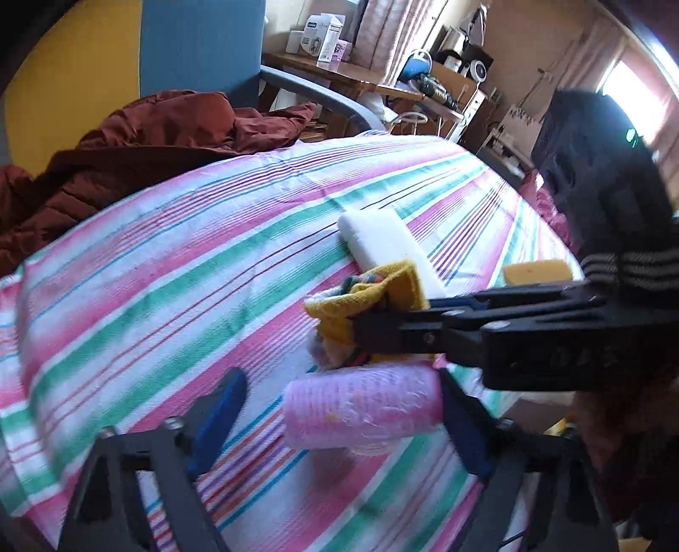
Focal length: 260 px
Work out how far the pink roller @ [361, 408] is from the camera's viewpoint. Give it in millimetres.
About 91 mm
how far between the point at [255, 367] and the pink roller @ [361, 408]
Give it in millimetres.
About 74 mm
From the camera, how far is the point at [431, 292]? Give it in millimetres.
About 192 mm
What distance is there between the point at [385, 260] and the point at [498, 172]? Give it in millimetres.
About 2572 mm
